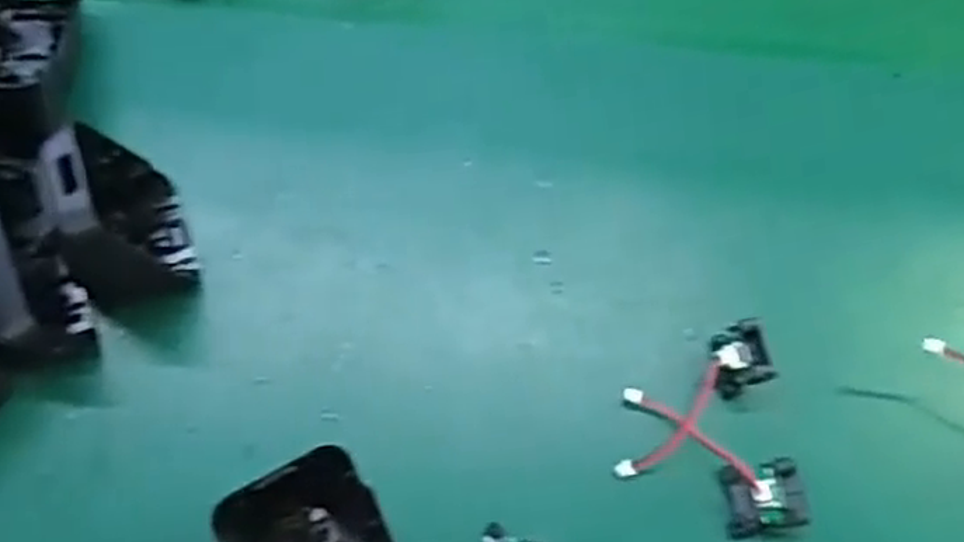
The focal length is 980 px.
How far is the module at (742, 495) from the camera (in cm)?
31.8
